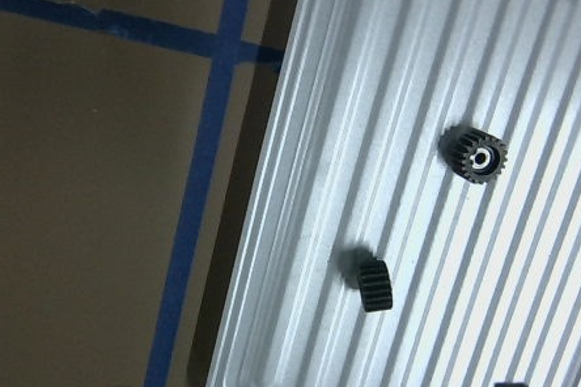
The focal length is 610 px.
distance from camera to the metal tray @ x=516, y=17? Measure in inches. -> approx. 9.9 in
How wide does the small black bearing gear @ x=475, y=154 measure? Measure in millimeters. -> approx. 26 mm
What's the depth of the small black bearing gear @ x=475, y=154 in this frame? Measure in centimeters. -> approx. 25.6 cm
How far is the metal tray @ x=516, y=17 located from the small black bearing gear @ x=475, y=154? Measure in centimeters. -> approx. 5.9 cm
